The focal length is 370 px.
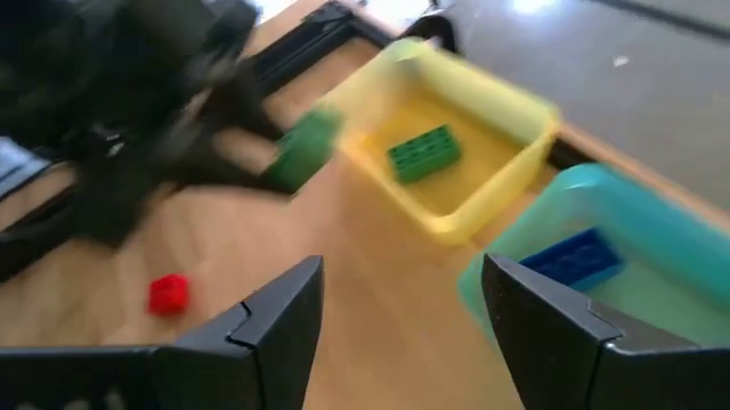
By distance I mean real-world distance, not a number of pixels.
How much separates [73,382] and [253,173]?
0.587 ft

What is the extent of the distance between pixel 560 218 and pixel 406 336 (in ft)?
0.48

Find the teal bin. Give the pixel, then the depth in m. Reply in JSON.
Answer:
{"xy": [639, 216], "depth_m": 0.238}

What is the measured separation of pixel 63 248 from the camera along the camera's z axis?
0.47 metres

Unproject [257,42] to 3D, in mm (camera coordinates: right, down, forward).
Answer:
(-182, -258, 579)

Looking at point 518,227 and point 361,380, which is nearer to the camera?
point 518,227

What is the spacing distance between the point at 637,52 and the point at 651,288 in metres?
1.61

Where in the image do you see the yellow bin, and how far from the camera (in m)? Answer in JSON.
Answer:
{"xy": [502, 108], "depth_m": 0.315}

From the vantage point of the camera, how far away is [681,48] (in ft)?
4.57

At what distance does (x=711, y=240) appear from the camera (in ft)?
0.68

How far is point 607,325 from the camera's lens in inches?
2.52

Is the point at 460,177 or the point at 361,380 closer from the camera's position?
the point at 361,380

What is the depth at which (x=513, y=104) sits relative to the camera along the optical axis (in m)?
0.30

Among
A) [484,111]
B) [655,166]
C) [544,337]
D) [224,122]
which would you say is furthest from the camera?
[655,166]

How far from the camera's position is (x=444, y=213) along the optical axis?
331 mm

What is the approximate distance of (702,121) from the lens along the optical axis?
1225 millimetres

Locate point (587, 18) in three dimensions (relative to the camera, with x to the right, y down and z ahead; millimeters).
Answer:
(953, -830, 1619)

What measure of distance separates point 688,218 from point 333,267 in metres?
0.26

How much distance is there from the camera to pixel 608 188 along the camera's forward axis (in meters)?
0.24
